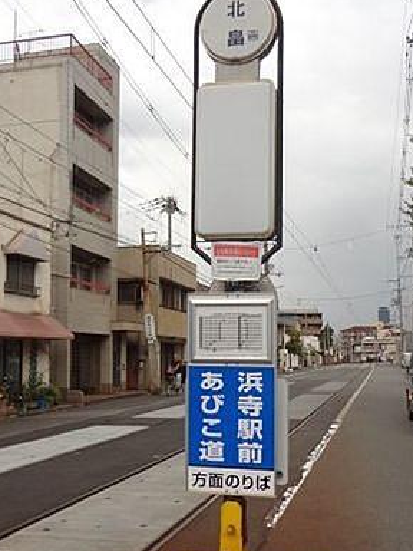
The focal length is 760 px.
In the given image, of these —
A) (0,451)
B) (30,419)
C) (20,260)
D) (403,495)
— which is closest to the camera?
(403,495)

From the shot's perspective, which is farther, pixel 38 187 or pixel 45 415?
pixel 38 187

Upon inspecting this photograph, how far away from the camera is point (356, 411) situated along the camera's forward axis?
77.8 ft

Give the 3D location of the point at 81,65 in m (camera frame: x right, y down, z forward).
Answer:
(-5.65, -9.48, 35.09)

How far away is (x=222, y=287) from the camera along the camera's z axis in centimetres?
511

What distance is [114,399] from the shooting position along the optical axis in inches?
1349

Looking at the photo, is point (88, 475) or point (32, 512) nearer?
point (32, 512)

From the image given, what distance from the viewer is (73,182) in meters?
35.9

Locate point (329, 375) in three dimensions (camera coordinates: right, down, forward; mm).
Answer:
(10496, 8537, 64416)

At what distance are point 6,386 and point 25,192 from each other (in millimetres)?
10060

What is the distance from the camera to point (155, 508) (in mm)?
8596

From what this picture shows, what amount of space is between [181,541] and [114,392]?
31035 mm

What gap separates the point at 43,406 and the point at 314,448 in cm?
1546

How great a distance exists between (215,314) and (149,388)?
1441 inches

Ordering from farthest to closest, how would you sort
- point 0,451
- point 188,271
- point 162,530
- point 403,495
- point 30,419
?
point 188,271 → point 30,419 → point 0,451 → point 403,495 → point 162,530

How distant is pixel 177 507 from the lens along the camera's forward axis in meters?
8.66

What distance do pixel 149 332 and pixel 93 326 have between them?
357 centimetres

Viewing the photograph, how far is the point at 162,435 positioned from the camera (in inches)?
653

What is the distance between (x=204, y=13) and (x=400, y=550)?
4.83 metres

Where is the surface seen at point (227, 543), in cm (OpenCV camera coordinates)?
(13, 167, 469)

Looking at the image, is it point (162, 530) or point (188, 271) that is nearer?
point (162, 530)

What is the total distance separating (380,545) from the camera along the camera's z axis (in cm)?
687

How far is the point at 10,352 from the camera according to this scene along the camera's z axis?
27.6m
